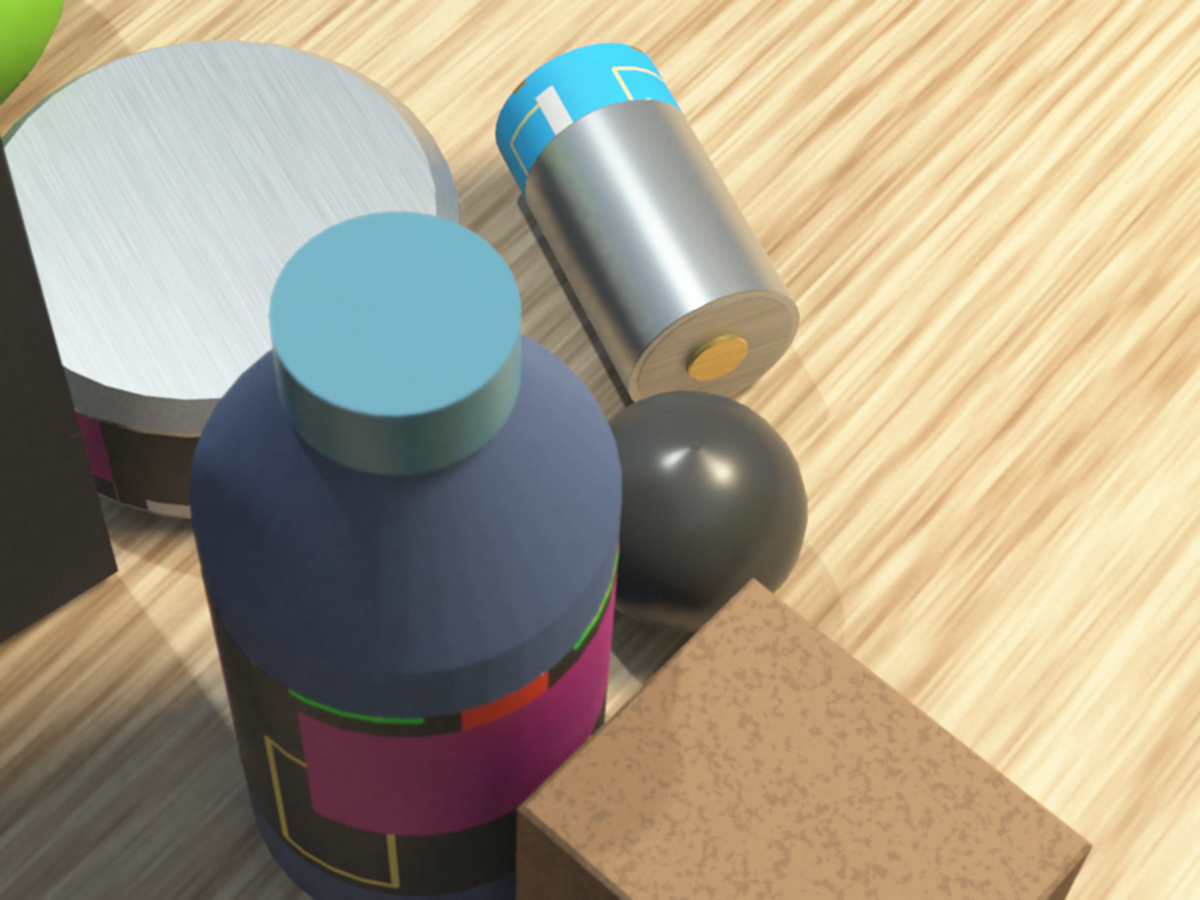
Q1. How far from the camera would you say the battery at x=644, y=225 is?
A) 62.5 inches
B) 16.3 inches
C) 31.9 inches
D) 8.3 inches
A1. B)

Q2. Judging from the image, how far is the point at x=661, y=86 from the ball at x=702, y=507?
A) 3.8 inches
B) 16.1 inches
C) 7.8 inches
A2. A)

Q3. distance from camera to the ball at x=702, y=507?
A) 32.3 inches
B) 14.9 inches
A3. B)

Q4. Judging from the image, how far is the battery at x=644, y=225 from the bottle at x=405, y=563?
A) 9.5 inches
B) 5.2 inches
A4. B)

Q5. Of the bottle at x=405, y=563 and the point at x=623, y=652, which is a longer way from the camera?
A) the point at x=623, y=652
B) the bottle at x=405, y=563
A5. A)

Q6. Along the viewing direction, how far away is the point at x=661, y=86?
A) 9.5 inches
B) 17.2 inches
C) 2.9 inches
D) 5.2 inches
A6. B)

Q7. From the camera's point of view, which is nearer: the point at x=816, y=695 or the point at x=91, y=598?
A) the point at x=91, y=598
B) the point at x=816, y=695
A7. B)

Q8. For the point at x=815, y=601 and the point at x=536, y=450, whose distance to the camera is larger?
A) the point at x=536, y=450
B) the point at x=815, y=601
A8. B)

